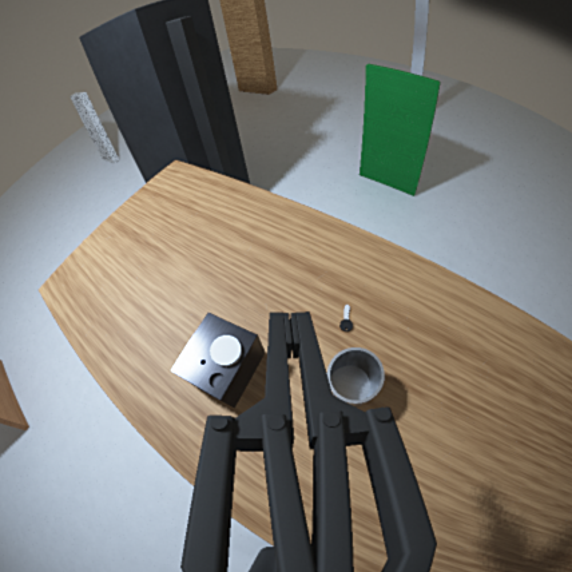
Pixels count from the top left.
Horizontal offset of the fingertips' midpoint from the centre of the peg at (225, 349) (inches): 4.6 in
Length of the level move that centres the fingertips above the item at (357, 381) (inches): 2.9 in
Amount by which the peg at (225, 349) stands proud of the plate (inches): 0.3 in
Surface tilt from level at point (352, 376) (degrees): 0 deg
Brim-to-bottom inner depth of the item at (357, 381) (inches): 2.6 in
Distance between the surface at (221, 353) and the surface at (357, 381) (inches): 7.7 in
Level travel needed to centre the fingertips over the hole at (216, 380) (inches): 4.3 in
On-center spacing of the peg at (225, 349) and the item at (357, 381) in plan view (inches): 6.5 in
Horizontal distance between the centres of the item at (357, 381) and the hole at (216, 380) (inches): 6.7 in
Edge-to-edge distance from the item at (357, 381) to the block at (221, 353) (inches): 3.9 in
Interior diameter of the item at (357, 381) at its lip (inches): 2.5 in
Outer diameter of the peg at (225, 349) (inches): 1.6 in
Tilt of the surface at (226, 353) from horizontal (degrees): 0 deg
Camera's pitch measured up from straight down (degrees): 32 deg
